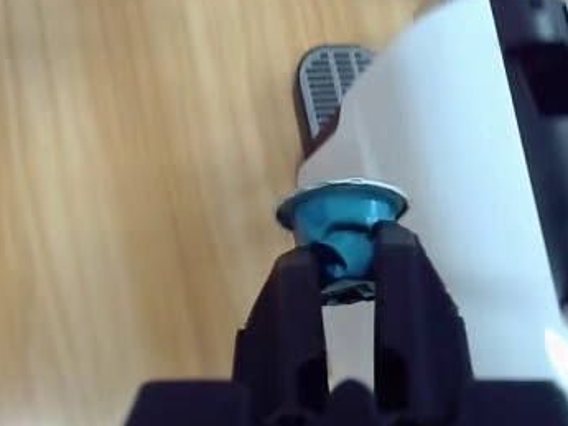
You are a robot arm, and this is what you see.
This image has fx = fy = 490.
line length the machine at (466, 180) to the blue coffee capsule at (343, 216): 4.9 in
Euclidean distance point (124, 380) to point (514, 122): 11.4 in
nearest pick (the blue coffee capsule at (343, 216), point (124, 380)): the blue coffee capsule at (343, 216)
the machine at (466, 180) depth from viewpoint: 8.4 in
viewer distance to point (488, 152): 8.2 in
point (175, 361) camera distance: 13.8 in
point (259, 84) z-depth: 16.2 in
